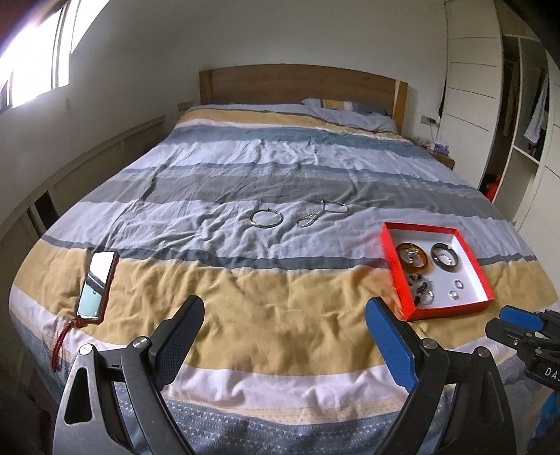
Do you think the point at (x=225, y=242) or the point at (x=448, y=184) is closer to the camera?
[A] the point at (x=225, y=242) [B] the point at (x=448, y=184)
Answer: [A] the point at (x=225, y=242)
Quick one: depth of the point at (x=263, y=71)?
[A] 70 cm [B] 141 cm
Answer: [B] 141 cm
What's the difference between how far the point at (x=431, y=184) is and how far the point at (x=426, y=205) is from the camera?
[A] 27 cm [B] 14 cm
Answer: [B] 14 cm
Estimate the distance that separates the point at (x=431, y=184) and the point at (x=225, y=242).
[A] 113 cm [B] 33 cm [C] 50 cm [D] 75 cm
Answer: [D] 75 cm
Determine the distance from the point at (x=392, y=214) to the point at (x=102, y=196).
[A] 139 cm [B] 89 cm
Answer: [B] 89 cm
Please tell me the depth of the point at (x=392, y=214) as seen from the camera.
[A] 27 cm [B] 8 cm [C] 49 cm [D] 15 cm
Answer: [C] 49 cm
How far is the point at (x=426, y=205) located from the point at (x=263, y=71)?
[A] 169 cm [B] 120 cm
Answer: [A] 169 cm
